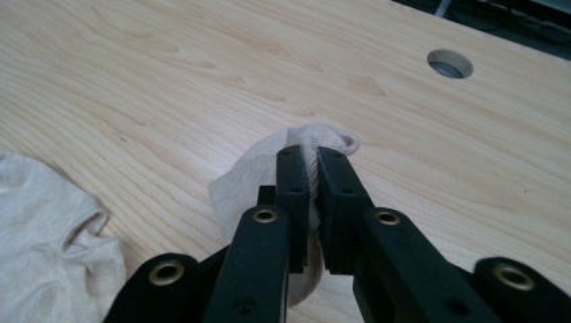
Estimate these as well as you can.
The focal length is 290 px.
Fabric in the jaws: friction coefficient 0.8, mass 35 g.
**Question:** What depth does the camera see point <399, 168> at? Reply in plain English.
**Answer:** Maybe 0.242 m.

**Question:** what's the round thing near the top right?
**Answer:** A hole in the tabletop

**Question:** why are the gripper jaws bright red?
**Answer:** They're not red, they're black.

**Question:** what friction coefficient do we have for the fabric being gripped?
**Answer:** 0.8

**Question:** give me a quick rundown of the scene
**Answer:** A black gripper is closed on a piece of light greyish-beige fabric over a light wood-grain table. Another piece of similar fabric lies at the left edge. There's a round hole in the tabletop at the upper right, and a dark area past the table's edge.

